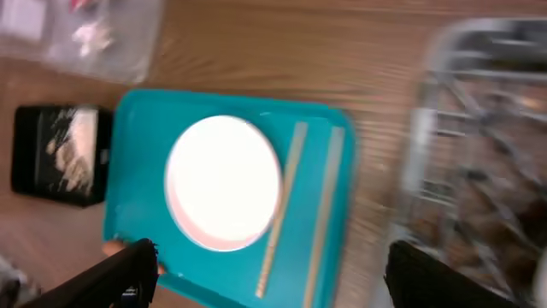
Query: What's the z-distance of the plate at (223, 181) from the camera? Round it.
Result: I'd estimate 41 centimetres.
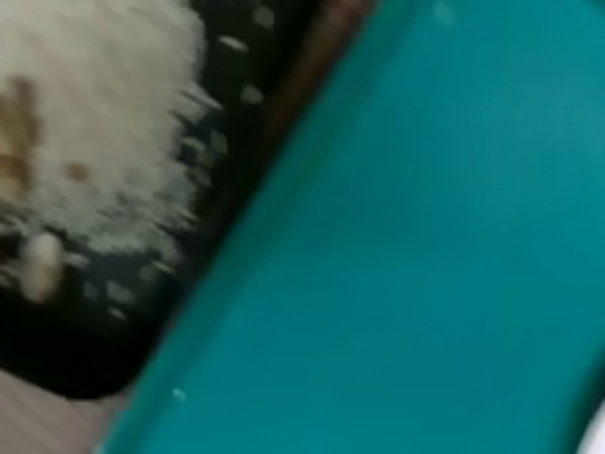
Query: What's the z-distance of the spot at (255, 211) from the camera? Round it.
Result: I'd estimate 31 centimetres.
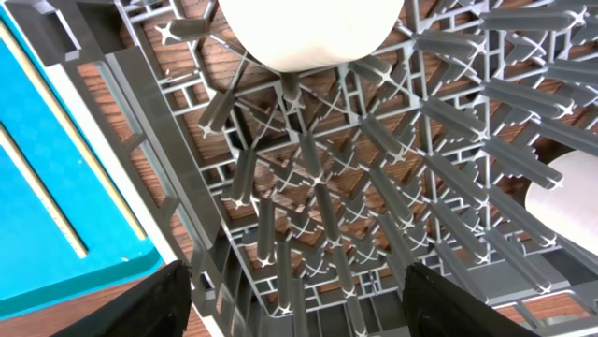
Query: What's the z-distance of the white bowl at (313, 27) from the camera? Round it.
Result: I'd estimate 13 centimetres.
